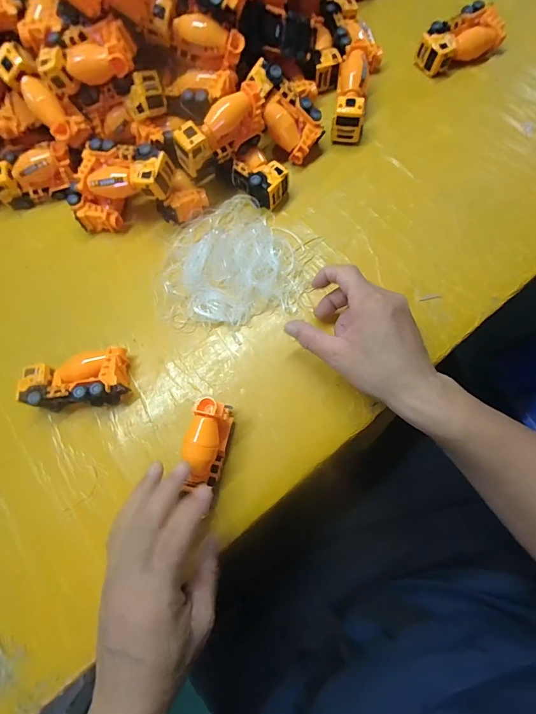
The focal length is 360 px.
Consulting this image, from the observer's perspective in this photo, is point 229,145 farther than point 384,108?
No

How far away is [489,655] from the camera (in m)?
0.263

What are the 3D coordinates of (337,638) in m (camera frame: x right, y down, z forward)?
(0.065, 0.263, 0.340)

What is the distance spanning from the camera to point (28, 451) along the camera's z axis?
15.13 inches

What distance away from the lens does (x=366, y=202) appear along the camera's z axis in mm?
436

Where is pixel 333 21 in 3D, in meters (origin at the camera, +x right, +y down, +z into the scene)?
(0.086, -0.440, 0.478)

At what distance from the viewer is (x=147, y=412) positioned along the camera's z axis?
38.3cm

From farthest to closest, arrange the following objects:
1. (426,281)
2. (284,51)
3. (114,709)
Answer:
(284,51), (426,281), (114,709)

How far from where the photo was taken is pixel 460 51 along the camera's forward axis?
463 mm

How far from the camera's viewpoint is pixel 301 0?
48.4 centimetres

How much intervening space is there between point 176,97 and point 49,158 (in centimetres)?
16.6

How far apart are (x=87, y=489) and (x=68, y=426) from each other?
0.070 metres

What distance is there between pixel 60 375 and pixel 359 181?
0.409 metres

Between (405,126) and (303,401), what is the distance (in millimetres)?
376

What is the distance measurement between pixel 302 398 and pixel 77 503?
24.9cm

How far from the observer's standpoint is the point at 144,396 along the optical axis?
0.388 meters

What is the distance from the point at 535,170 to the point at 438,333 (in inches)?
9.52

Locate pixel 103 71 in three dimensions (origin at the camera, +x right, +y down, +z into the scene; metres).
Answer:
(-0.166, -0.288, 0.367)

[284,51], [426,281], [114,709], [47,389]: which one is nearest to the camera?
[114,709]

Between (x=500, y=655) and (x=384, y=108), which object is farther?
(x=384, y=108)

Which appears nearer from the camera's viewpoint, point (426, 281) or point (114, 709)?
point (114, 709)

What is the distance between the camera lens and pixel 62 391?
36.1 centimetres

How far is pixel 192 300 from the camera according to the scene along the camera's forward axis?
1.320ft
